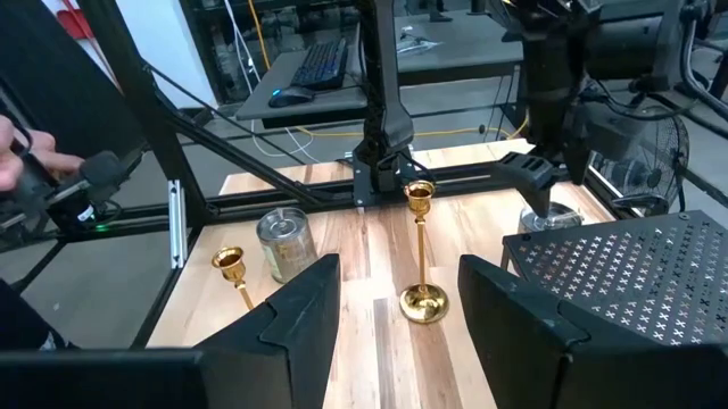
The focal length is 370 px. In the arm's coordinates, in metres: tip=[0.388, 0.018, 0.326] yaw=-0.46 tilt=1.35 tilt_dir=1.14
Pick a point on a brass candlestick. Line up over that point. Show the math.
Brass candlestick: pixel (423, 299)
Going straight down, the gripper lands: below the picture
Offset right in the picture ≈ 0.020 m
Offset up in the picture ≈ 0.269 m
Picture right, in the arm's axes = (cos(yaw), sin(yaw)) = (cos(-0.46), sin(-0.46)) = (0.896, -0.444)
Picture up, in the arm's axes = (-sin(yaw), cos(yaw)) = (0.444, 0.896)
Move = offset right × picture right + offset up × picture up = 0.020 × (0.896, -0.444) + 0.269 × (0.444, 0.896) = (0.137, 0.232) m
New position = tip + move = (0.388, 0.018) + (0.137, 0.232) = (0.525, 0.250) m
Length of the move = √(0.137² + 0.232²) = 0.269 m
Already lined up (within 0.02 m)? 0.269 ≥ 0.02, so no
